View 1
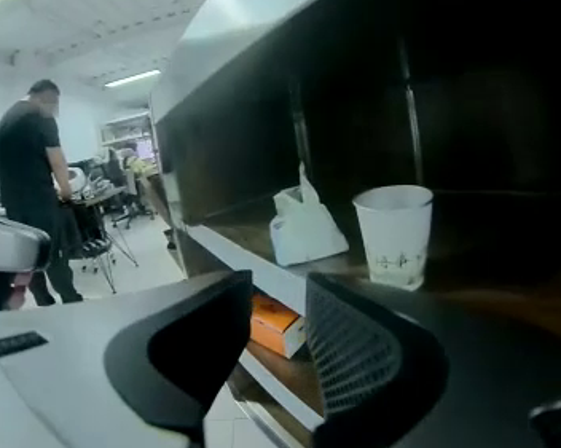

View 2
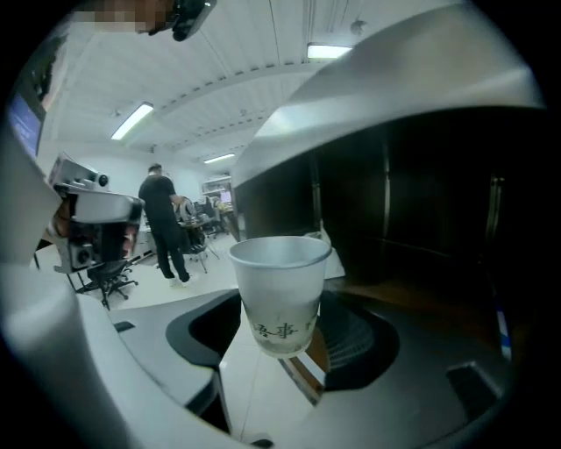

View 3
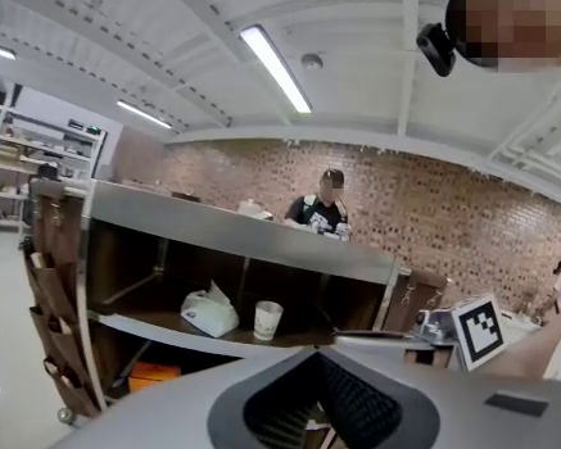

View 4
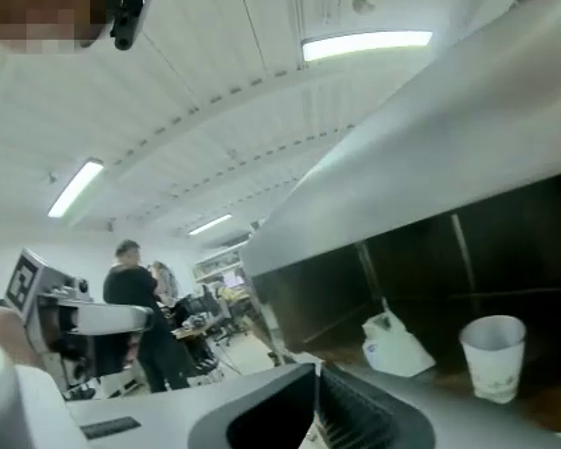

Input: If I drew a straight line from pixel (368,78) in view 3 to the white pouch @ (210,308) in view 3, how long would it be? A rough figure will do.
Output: 230 cm
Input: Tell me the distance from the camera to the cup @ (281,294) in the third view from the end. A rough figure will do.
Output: 7 cm
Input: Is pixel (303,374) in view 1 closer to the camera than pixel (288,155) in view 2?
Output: no
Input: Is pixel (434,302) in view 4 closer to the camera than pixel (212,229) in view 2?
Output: yes
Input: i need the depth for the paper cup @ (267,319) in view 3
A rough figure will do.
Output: 44 cm
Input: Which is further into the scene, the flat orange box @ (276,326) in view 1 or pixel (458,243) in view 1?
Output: the flat orange box @ (276,326) in view 1
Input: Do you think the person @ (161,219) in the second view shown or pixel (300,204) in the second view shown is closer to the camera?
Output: pixel (300,204) in the second view shown
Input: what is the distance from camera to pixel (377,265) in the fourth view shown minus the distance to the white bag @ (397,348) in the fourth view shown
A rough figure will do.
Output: 43 cm
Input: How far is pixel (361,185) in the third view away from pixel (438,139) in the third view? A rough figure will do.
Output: 115 cm
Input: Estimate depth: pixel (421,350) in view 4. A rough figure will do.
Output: 20 cm
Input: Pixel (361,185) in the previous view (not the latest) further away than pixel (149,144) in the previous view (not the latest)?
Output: no
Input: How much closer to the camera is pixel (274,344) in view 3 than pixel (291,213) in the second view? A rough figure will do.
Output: 19 cm
